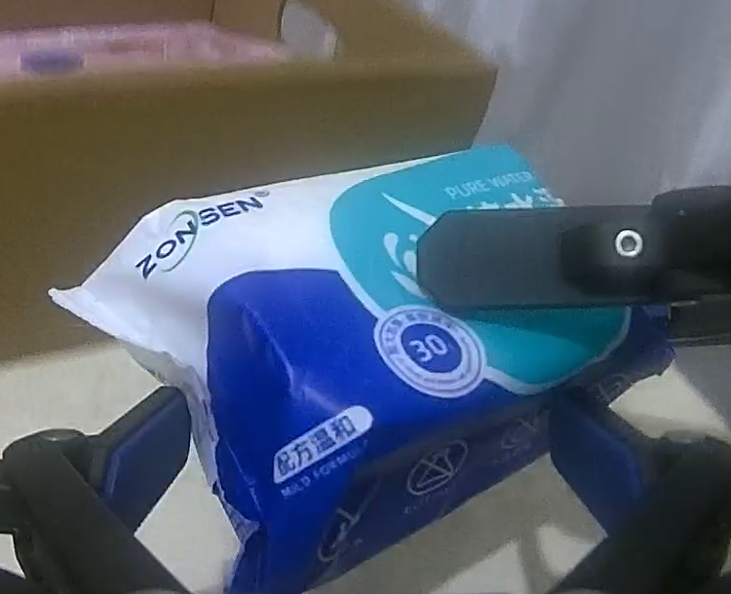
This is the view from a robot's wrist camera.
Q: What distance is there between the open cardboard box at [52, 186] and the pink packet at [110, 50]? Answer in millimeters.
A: Around 255 mm
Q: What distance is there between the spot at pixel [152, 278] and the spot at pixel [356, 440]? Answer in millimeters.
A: Around 51 mm
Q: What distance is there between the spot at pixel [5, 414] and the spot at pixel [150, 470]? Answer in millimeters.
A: Around 169 mm
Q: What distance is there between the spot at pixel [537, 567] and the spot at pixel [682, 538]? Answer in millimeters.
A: Around 207 mm
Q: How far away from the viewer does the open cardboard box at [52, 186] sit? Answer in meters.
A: Around 0.22 m
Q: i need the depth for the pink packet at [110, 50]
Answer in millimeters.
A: Around 438 mm
